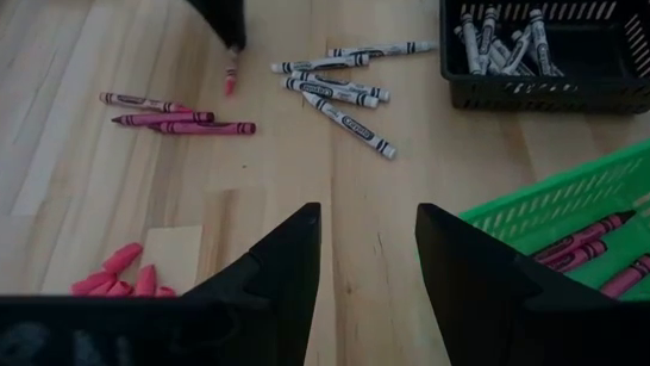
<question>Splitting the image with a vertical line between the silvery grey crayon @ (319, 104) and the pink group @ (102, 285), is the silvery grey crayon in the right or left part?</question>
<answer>right</answer>
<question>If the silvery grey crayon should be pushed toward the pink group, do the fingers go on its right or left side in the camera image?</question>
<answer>right</answer>
